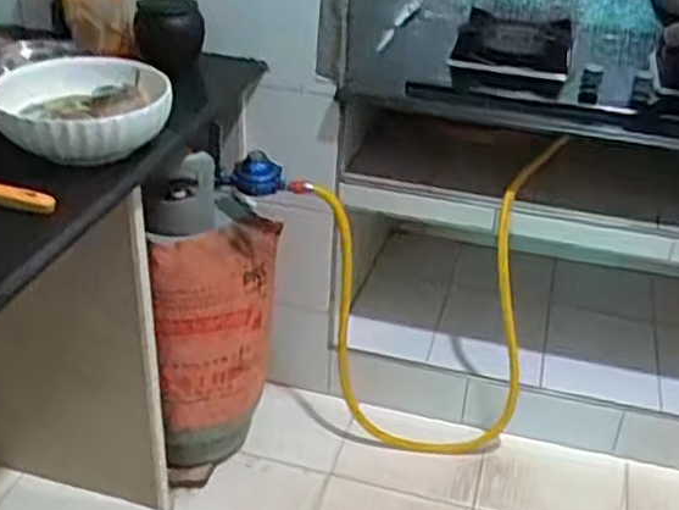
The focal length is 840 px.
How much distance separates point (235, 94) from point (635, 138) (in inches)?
28.62

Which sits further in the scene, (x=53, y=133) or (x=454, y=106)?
(x=454, y=106)

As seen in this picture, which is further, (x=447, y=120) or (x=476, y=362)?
(x=476, y=362)

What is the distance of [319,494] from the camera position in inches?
65.15

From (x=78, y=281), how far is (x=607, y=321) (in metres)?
1.31

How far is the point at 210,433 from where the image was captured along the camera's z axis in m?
1.61

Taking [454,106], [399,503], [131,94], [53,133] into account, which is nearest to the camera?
[53,133]

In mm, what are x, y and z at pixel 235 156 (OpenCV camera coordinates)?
(-201, -190, 1639)

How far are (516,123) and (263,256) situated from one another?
1.675 ft

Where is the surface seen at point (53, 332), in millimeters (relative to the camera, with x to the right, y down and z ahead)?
(-502, 136, 1483)

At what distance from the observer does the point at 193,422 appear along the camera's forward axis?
5.188ft

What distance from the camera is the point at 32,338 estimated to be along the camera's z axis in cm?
149.8

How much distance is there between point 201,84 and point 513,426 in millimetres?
932

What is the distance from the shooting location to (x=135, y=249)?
4.454 feet

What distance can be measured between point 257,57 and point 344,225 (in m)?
0.35

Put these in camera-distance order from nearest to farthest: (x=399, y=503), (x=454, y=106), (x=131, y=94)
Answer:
(x=131, y=94) → (x=454, y=106) → (x=399, y=503)

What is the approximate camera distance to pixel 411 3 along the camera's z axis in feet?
6.51

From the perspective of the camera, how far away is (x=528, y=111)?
1.44m

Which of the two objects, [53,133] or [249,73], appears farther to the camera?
[249,73]

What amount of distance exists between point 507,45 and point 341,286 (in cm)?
58.3

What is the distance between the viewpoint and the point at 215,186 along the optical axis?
148.2 cm

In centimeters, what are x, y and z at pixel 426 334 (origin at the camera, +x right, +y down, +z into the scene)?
(18.7, 17.3, 182.2)

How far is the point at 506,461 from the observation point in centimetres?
174.1
